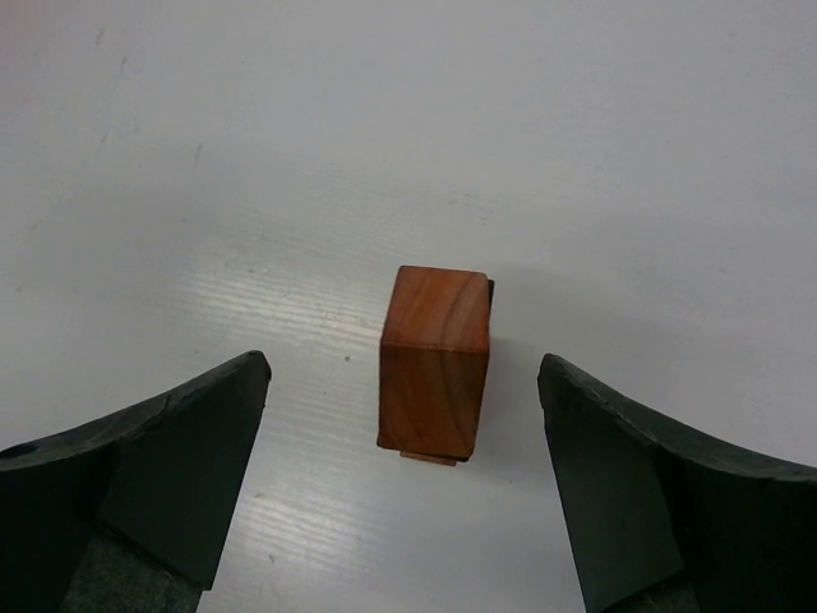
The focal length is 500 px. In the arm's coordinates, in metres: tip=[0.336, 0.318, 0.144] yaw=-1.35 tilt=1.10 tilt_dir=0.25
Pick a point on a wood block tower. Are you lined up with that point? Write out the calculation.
Wood block tower: pixel (434, 396)
Where the gripper would land if lowered vertically: (400, 365)
Error right in the picture ≈ 0.010 m
Error up in the picture ≈ -0.009 m
Picture right, in the arm's axes = (cos(yaw), sin(yaw)) = (cos(-1.35), sin(-1.35)) = (0.219, -0.976)
Picture up, in the arm's axes = (-sin(yaw), cos(yaw)) = (0.976, 0.219)
Move = error right · picture right + error up · picture up = 0.010 · (0.219, -0.976) + (-0.009) · (0.976, 0.219) = (-0.007, -0.012) m
Target = tip + move = (0.336, 0.318) + (-0.007, -0.012) = (0.329, 0.306) m
Distance to move = √((-0.007)² + (-0.012)²) = 0.014 m
Lined up (within 0.02 m)? 0.014 < 0.02, so yes
